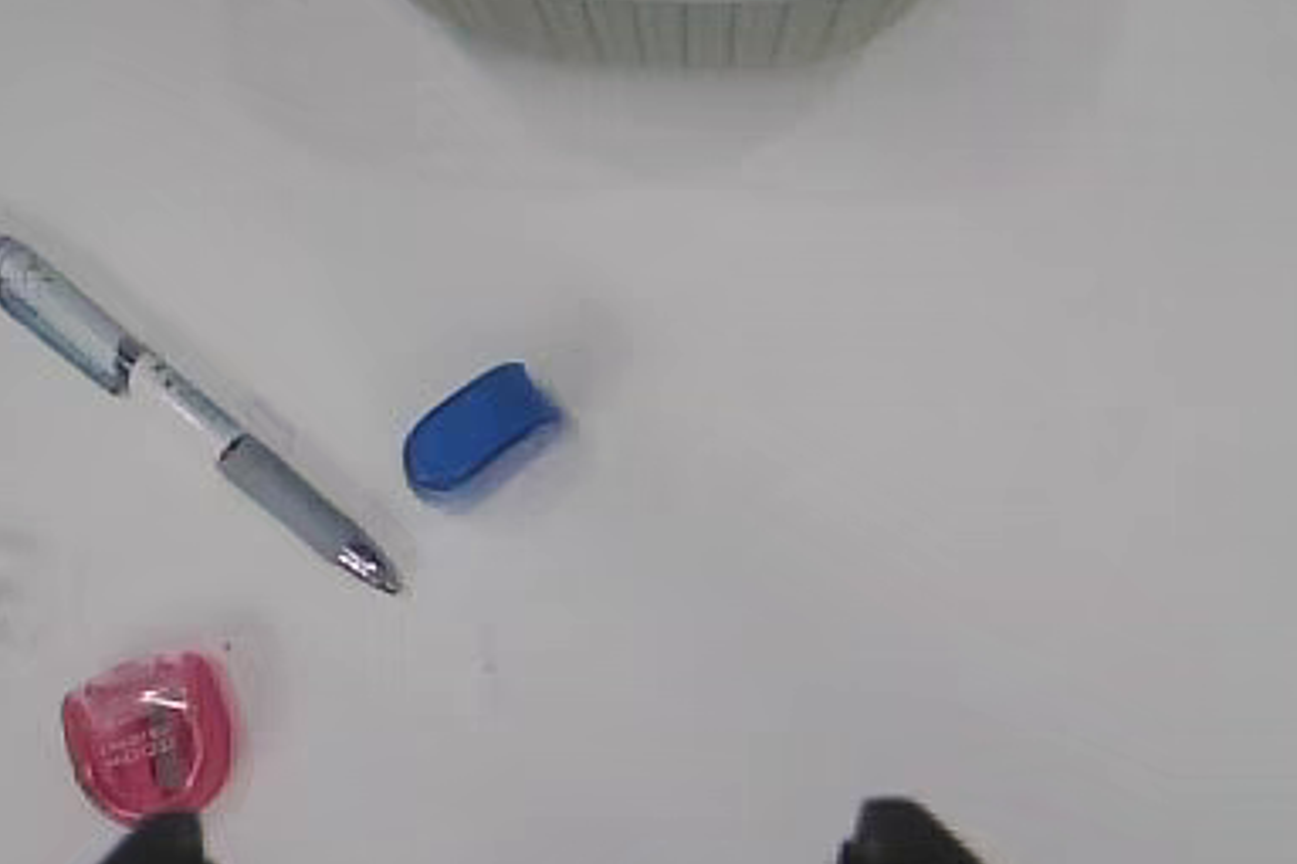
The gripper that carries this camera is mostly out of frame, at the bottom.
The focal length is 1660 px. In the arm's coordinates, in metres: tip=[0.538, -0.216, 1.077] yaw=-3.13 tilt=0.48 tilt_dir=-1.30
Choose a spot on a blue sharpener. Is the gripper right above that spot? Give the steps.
Blue sharpener: pixel (485, 428)
Where the gripper would land: (651, 649)
Offset right in the picture ≈ -0.036 m
Offset up in the picture ≈ 0.053 m
Picture right, in the arm's axes = (cos(yaw), sin(yaw)) = (cos(-3.13), sin(-3.13)) = (-1.000, -0.012)
Picture up, in the arm's axes = (-sin(yaw), cos(yaw)) = (0.012, -1.000)
Move = offset right * picture right + offset up * picture up = -0.036 * (-1.000, -0.012) + 0.053 * (0.012, -1.000) = (0.037, -0.053) m
Goal = tip + move = (0.538, -0.216) + (0.037, -0.053) = (0.575, -0.269) m
Distance to move = sqrt(0.037^2 + (-0.053)^2) = 0.065 m
Lined up (within 0.02 m)? 0.065 >= 0.02, so no
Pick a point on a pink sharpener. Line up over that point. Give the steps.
Pink sharpener: pixel (150, 736)
Where the gripper would land: (651, 649)
Offset right in the picture ≈ -0.122 m
Offset up in the picture ≈ -0.020 m
Picture right, in the arm's axes = (cos(yaw), sin(yaw)) = (cos(-3.13), sin(-3.13)) = (-1.000, -0.012)
Picture up, in the arm's axes = (-sin(yaw), cos(yaw)) = (0.012, -1.000)
Move = offset right * picture right + offset up * picture up = -0.122 * (-1.000, -0.012) + (-0.020) * (0.012, -1.000) = (0.122, 0.021) m
Goal = tip + move = (0.538, -0.216) + (0.122, 0.021) = (0.660, -0.195) m
Distance to move = sqrt(0.122^2 + 0.021^2) = 0.124 m
Lined up before the move (within 0.02 m)? 0.124 >= 0.02, so no
